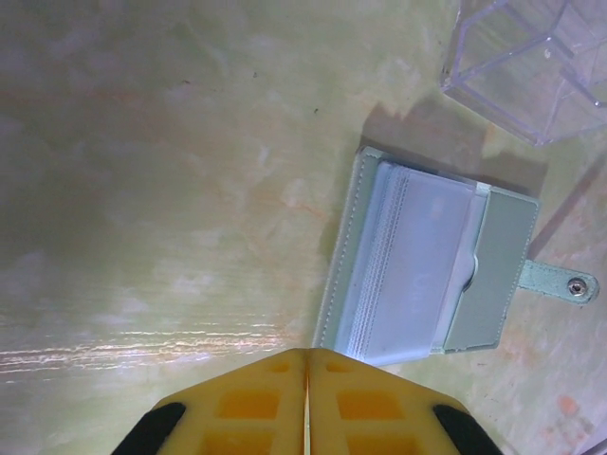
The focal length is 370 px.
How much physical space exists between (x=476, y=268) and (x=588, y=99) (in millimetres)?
158

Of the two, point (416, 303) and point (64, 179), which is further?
point (416, 303)

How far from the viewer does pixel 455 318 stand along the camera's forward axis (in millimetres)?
220

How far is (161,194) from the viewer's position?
124mm

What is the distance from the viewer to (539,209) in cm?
24.2

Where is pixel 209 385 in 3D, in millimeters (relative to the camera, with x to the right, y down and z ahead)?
(-18, 30, 71)

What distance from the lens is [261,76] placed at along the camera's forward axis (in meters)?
0.133

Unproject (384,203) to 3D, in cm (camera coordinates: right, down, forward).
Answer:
(3.5, -1.0, 16.3)

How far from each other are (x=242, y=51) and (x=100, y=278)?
0.089 m

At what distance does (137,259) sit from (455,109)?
0.542 feet

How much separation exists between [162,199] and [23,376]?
0.069m

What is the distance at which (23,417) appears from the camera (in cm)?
11.7

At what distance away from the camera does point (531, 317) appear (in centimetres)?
29.3

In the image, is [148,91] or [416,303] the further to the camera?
[416,303]

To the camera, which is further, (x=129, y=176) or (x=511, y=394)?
(x=511, y=394)

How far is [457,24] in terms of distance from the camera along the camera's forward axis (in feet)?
0.582

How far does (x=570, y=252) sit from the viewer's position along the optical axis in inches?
11.97

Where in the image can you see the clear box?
(530, 65)
